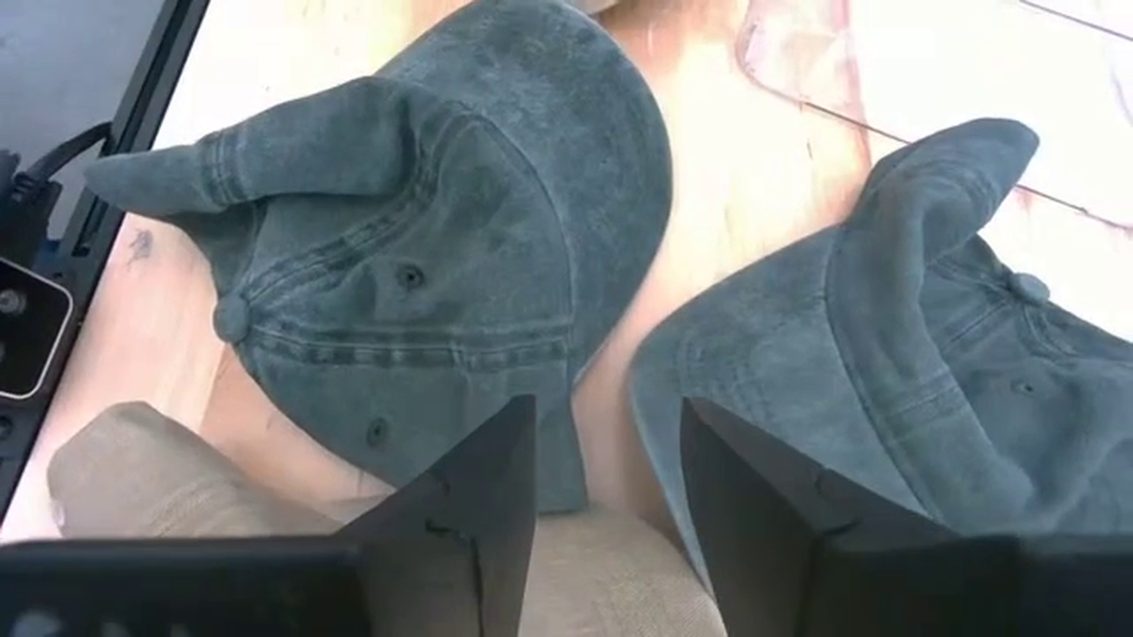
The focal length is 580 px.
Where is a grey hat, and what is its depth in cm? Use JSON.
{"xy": [894, 353], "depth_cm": 19.5}
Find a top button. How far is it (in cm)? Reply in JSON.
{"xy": [231, 317], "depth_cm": 19.8}
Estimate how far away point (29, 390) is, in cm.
20.5
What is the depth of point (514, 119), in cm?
21.1
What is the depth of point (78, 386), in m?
0.222
